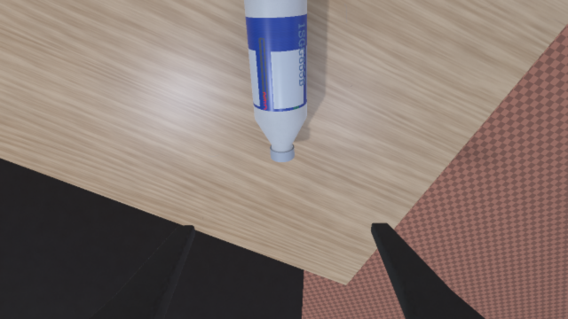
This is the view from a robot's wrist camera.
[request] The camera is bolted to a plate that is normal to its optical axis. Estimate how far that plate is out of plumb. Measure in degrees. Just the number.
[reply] 59
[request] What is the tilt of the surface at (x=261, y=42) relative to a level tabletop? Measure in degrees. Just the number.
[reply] 24
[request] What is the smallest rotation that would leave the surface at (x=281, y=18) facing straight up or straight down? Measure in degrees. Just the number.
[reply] 16
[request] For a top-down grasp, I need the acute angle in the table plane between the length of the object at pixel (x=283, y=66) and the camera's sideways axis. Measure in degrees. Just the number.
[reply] 88
